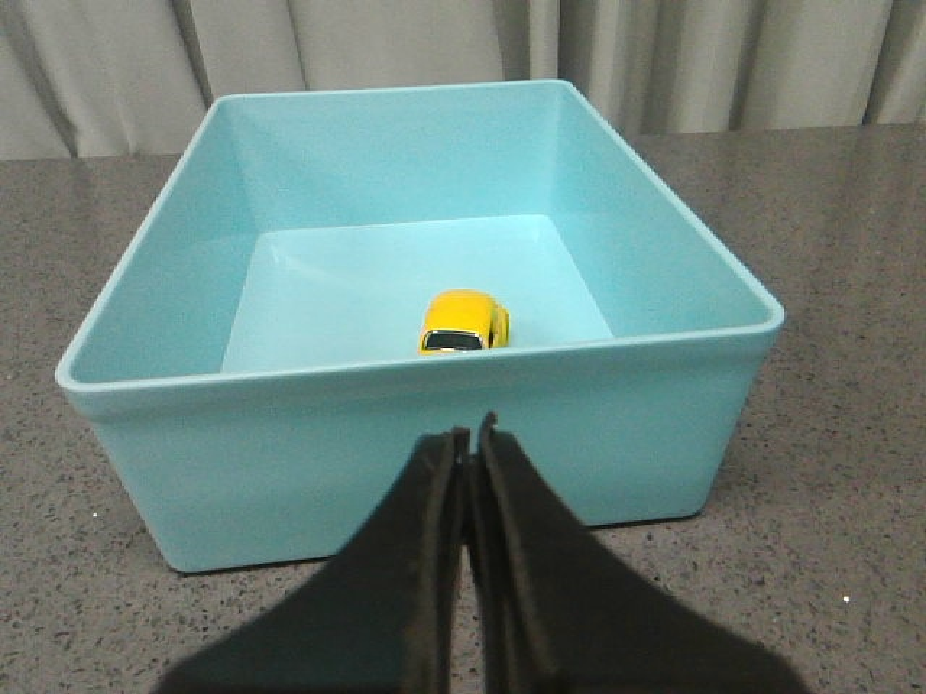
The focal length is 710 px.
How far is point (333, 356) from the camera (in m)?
0.392
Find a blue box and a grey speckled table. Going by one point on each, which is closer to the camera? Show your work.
Blue box: pixel (434, 412), depth ≈ 23.7 cm
Grey speckled table: pixel (839, 476), depth ≈ 31.6 cm
Compare the depths: 23.7 < 31.6
Closer: blue box
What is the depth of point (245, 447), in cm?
23.7
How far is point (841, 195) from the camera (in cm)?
56.5
